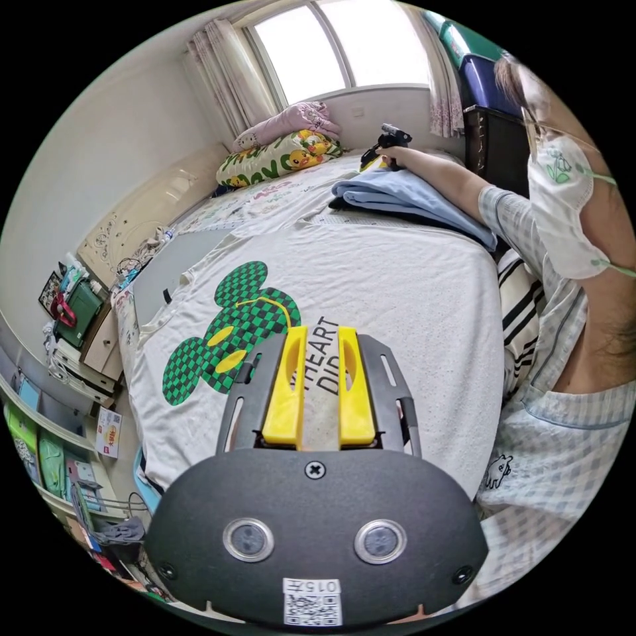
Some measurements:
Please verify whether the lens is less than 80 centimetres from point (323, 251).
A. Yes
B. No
A
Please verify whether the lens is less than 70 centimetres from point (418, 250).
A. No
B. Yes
B
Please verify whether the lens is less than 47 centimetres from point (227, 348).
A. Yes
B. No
A
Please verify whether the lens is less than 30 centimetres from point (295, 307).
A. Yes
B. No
B
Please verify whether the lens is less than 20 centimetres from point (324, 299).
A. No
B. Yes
A
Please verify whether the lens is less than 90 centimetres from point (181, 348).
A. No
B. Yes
B
